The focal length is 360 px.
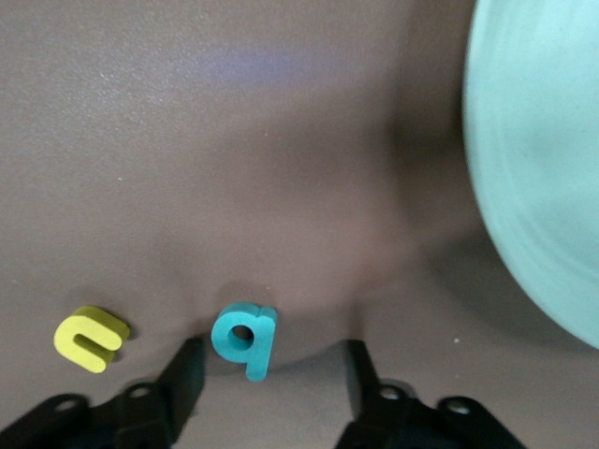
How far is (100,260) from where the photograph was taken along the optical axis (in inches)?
5.58

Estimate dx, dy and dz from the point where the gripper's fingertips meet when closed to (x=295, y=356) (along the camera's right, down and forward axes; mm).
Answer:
(8, -4, -10)

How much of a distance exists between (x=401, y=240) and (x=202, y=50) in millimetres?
96

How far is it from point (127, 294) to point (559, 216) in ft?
0.541

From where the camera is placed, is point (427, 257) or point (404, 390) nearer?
point (404, 390)

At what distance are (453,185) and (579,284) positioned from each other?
56mm

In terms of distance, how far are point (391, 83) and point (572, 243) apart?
8.5 centimetres

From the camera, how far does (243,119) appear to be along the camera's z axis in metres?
0.125

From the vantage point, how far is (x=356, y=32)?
11.6 centimetres

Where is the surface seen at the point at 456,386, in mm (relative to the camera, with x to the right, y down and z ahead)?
(68, 71, 157)

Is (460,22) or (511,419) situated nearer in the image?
(460,22)

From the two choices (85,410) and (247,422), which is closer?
(85,410)

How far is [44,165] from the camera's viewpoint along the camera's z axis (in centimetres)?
13.1

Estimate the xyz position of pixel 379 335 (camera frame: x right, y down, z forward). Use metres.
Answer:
(0.032, 0.045, 0.150)

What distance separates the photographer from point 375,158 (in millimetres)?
128

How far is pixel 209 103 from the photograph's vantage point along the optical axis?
124 millimetres

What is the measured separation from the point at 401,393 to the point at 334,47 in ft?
0.368

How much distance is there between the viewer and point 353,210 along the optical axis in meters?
0.134

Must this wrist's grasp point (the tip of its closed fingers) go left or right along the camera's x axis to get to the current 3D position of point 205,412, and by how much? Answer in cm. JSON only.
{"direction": "left", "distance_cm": 3.3}

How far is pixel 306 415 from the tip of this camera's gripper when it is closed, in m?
0.030

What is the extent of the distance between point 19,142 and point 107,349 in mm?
87

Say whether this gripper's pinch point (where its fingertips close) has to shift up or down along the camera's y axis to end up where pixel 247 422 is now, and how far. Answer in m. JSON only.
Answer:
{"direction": "down", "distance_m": 0.031}

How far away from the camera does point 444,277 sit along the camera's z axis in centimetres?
14.1

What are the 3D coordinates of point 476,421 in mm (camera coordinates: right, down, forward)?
(48, 54, 98)

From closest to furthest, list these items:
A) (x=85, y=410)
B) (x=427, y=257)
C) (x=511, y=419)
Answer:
(x=85, y=410) → (x=427, y=257) → (x=511, y=419)

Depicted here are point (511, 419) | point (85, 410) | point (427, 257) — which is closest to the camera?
point (85, 410)

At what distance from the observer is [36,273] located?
144 millimetres
